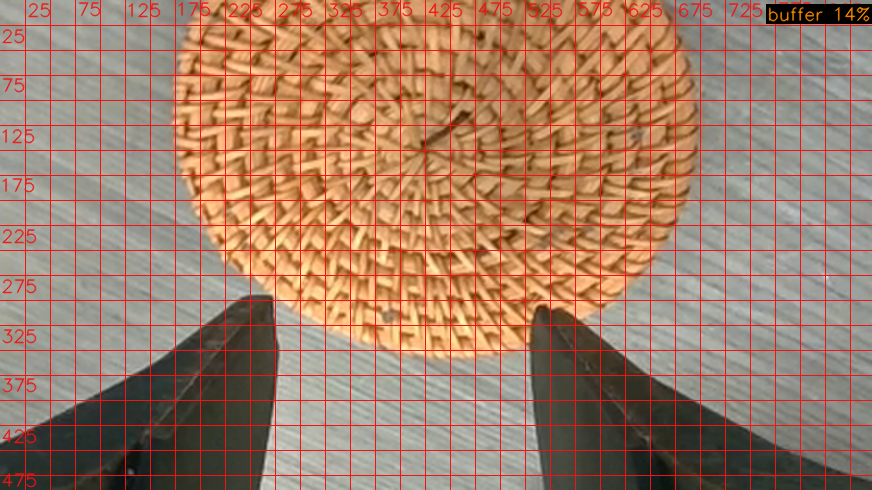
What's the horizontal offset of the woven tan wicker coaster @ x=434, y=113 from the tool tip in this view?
right: 0.006 m
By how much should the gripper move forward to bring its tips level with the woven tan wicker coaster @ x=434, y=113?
0.032 m
